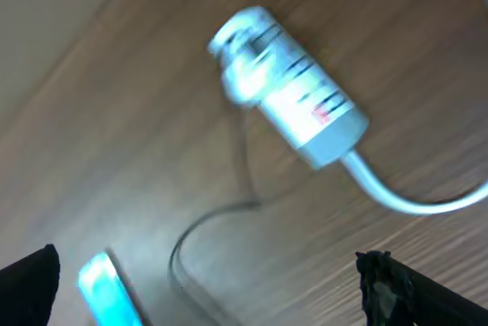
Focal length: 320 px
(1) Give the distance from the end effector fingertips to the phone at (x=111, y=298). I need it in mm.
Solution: Approx. 416 mm.
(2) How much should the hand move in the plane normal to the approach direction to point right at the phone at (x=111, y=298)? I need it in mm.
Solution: 143 mm left, 305 mm down.
